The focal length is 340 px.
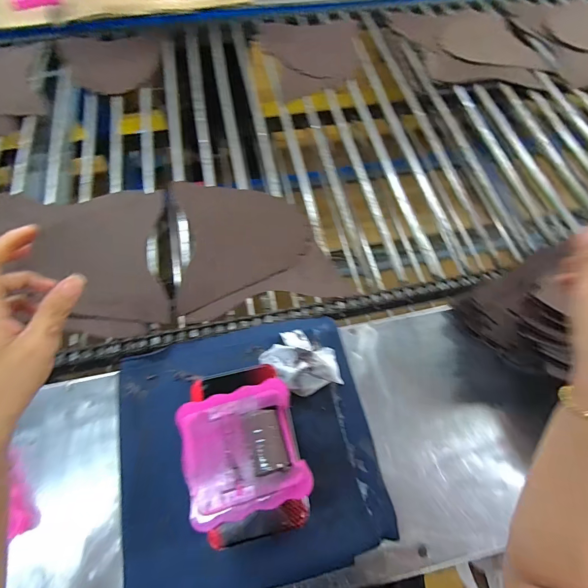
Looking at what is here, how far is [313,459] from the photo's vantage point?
427 mm

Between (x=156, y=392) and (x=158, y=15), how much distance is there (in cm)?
94.0

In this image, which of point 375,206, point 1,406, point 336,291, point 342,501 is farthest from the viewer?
point 375,206

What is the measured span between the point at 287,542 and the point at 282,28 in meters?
1.059

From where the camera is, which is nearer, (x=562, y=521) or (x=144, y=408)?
(x=562, y=521)

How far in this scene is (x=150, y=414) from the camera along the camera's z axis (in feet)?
1.471

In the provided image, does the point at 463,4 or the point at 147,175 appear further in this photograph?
the point at 463,4

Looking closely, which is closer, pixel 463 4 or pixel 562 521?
pixel 562 521

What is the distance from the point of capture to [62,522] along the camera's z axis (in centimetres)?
39.9

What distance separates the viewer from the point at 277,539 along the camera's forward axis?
15.48 inches

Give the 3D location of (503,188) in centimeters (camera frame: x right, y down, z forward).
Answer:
(39.8, -20.0, 64.9)

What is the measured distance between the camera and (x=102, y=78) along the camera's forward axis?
75.7 cm

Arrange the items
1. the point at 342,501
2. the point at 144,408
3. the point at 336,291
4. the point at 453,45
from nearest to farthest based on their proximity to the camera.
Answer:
the point at 342,501 < the point at 144,408 < the point at 336,291 < the point at 453,45

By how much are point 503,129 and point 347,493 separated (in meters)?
0.756

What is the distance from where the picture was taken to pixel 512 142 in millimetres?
699

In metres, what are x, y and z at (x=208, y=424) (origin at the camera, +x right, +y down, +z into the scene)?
(-0.080, 0.122, 0.320)

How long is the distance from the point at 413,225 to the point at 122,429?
547 mm

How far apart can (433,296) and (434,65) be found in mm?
608

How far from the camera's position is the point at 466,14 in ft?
2.944

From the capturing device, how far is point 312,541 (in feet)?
1.277

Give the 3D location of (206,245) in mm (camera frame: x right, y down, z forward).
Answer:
(-152, -84, 592)

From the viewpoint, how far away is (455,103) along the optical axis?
0.744 m

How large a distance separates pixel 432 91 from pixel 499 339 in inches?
23.64
